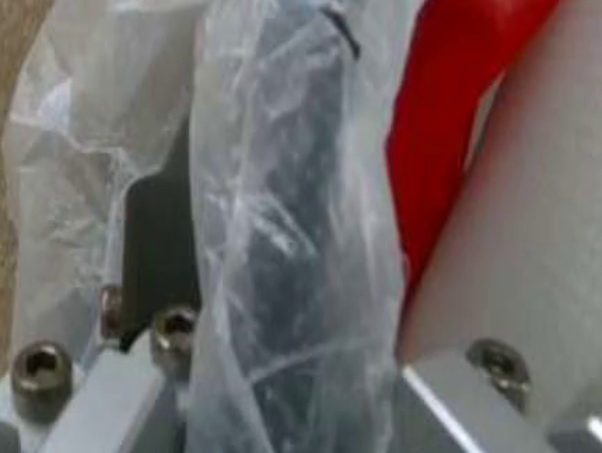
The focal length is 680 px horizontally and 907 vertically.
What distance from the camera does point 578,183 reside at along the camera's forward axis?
0.148 m

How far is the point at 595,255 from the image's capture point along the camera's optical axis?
0.458 ft

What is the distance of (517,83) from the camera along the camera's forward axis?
0.579 feet

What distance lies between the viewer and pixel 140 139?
138mm

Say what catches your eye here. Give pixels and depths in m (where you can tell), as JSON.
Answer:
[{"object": "crinkled bag", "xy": [268, 82]}, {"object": "red wrapper", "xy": [469, 52], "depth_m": 0.172}]

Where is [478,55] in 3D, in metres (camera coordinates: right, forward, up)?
(0.040, 0.172, 0.030)

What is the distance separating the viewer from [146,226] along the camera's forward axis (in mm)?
123

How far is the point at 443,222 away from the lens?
18.7 cm

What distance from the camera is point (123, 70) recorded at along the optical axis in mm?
136

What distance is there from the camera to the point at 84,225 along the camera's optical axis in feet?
0.468
